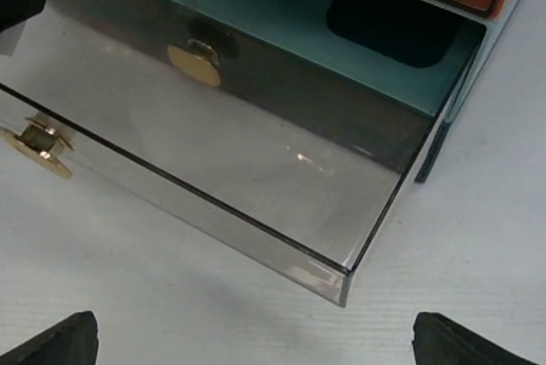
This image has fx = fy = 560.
> Annotating this image, I draw a line starting at the gold knob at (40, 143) and ending at the gripper. Does it head left or right?
right
> If the left and right halves of the photo were swapped, would the gold knob end up in the right half?
yes
